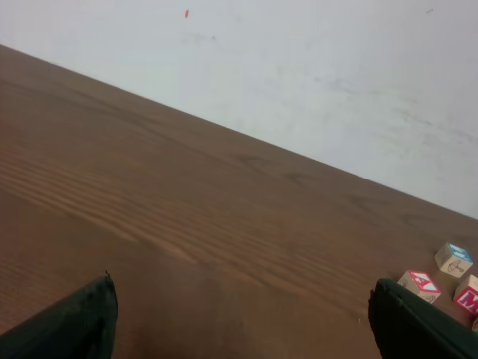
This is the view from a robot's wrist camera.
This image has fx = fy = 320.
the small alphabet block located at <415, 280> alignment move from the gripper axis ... 19 centimetres to the right, 18 centimetres down.
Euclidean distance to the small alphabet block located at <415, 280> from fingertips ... 33 centimetres.
